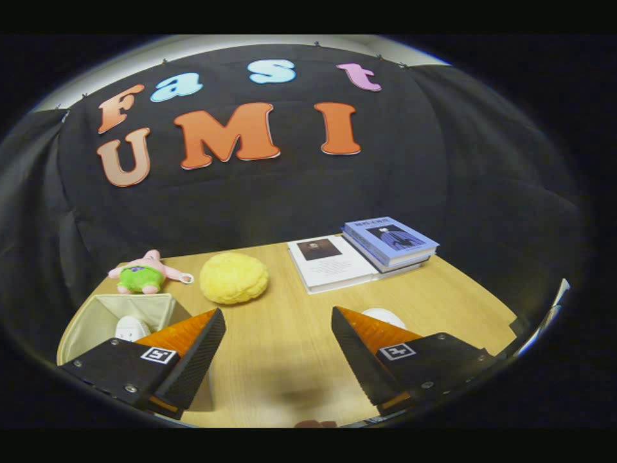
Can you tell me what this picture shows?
A two-jawed gripper reaches over a wooden table with books, a pink and green plush toy, a fluffy yellow object and a pale bin, in front of a black curtain with colourful letters.
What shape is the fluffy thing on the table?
It is roundish, like a slightly squashed ball.
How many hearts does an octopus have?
An octopus has three hearts.
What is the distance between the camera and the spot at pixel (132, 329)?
About 21.5 centimeters from the camera.
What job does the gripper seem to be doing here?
Possibly picking up or tidying tabletop items
